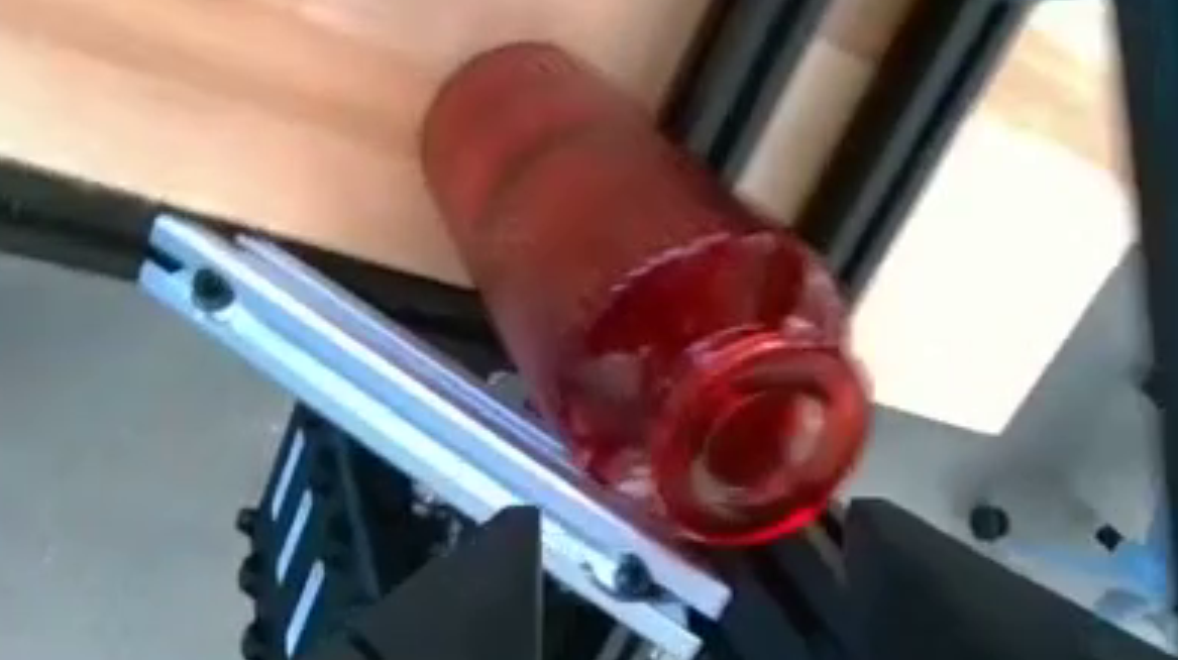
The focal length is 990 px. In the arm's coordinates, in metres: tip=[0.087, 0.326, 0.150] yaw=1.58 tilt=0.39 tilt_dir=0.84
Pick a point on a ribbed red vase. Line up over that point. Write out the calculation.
Ribbed red vase: at (667, 313)
Going straight down, the gripper lands at: (556, 276)
Gap right in the picture ~ 0.012 m
Gap up in the picture ~ 0.002 m
Picture right, in the arm's axes = (cos(yaw), sin(yaw)) = (cos(1.58), sin(1.58)) = (-0.009, 1.000)
Picture up, in the arm's axes = (-sin(yaw), cos(yaw)) = (-1.000, -0.009)
Move = gap right * picture right + gap up * picture up = 0.012 * (-0.009, 1.000) + 0.002 * (-1.000, -0.009) = (-0.002, 0.012) m
Target = tip + move = (0.087, 0.326) + (-0.002, 0.012) = (0.085, 0.338) m
Length of the move = sqrt((-0.002)**2 + 0.012**2) = 0.012 m
Lined up before the move (within 0.02 m)? 0.012 < 0.02, so yes
